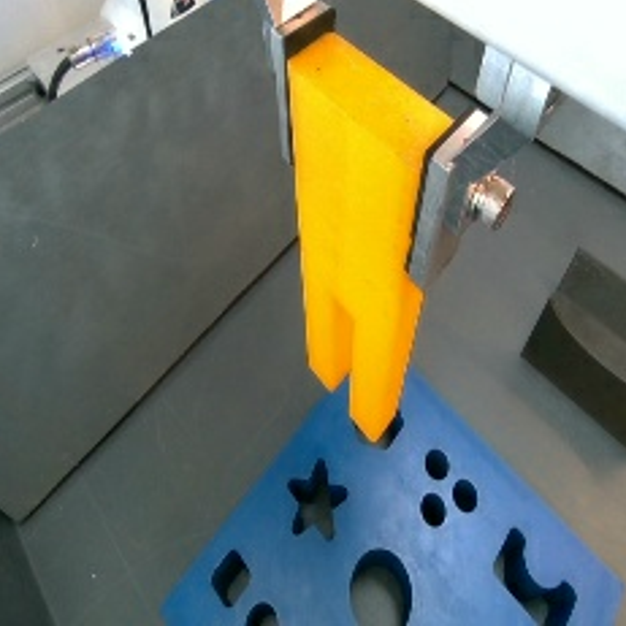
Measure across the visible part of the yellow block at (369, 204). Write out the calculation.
Physical span ≈ 15.4 cm
Edges: (369, 60), (369, 437)
Span in pixels = 437 − 60 = 377 px
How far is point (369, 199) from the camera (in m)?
0.133
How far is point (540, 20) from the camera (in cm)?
6.9
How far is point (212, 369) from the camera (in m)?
0.425
